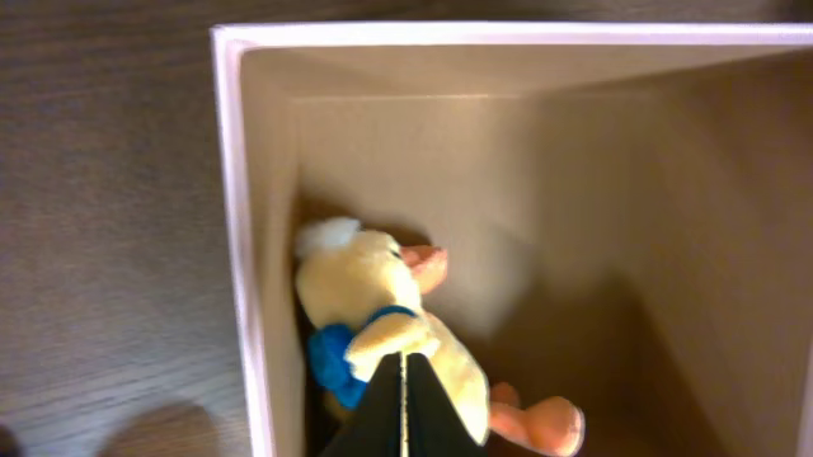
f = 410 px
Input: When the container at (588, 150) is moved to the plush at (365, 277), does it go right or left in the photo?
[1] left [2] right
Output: 1
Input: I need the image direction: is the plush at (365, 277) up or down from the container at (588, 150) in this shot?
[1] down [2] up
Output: 1
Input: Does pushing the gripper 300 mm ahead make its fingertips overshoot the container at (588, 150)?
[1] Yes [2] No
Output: 1
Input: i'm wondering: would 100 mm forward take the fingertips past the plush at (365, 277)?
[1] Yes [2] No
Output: 1
